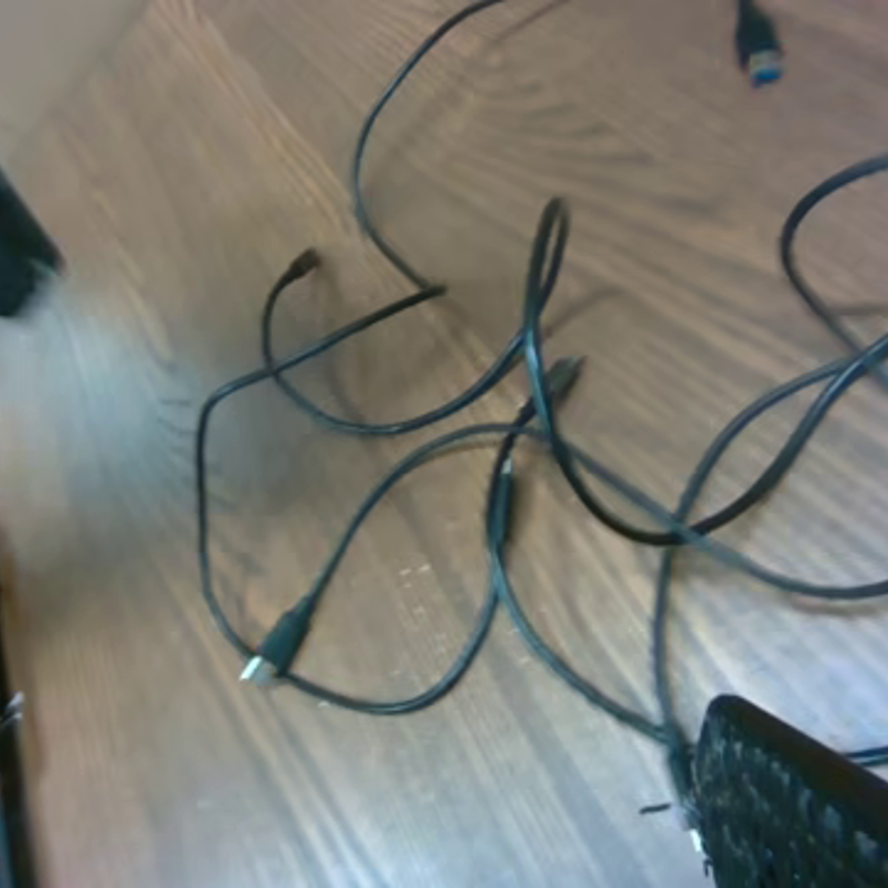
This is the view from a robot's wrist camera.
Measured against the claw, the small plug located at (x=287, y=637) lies left.
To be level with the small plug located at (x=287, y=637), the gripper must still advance 252 mm.
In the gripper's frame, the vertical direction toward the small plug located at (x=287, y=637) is down.
